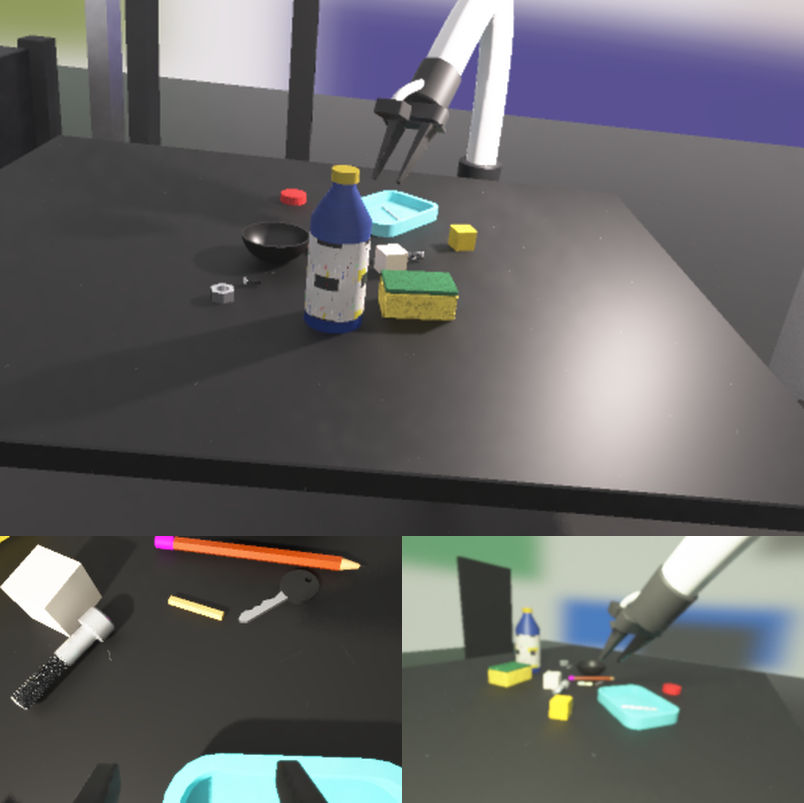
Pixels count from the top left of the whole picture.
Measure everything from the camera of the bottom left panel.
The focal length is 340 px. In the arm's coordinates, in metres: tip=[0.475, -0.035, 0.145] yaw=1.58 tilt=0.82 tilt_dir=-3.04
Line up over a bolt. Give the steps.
Bolt: pixel (65, 655)
Spot straight below the gripper: (216, 792)
Error right in the image ≈ -0.080 m
Error up in the image ≈ 0.071 m
Image right, in the arm's axes = (cos(yaw), sin(yaw)) = (cos(1.58), sin(1.58)) = (-0.009, 1.000)
Image up, in the arm's axes = (-sin(yaw), cos(yaw)) = (-1.000, -0.009)
Move = error right * image right + error up * image up = -0.080 * (-0.009, 1.000) + 0.071 * (-1.000, -0.009) = (-0.070, -0.081) m
Target = tip + move = (0.475, -0.035) + (-0.070, -0.081) = (0.405, -0.116) m
Length of the move = sqrt((-0.070)^2 + (-0.081)^2) = 0.107 m
Lined up to begin with (within 0.02 m)? 0.107 >= 0.02, so no
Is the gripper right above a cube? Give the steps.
Cube: pixel (52, 590)
Spot straight below the gripper: (216, 792)
Error right in the image ≈ -0.082 m
Error up in the image ≈ 0.102 m
Image right, in the arm's axes = (cos(yaw), sin(yaw)) = (cos(1.58), sin(1.58)) = (-0.009, 1.000)
Image up, in the arm's axes = (-sin(yaw), cos(yaw)) = (-1.000, -0.009)
Move = error right * image right + error up * image up = -0.082 * (-0.009, 1.000) + 0.102 * (-1.000, -0.009) = (-0.101, -0.083) m
Target = tip + move = (0.475, -0.035) + (-0.101, -0.083) = (0.374, -0.118) m
Length of the move = sqrt((-0.101)^2 + (-0.083)^2) = 0.131 m
Lined up (within 0.02 m)? 0.131 >= 0.02, so no
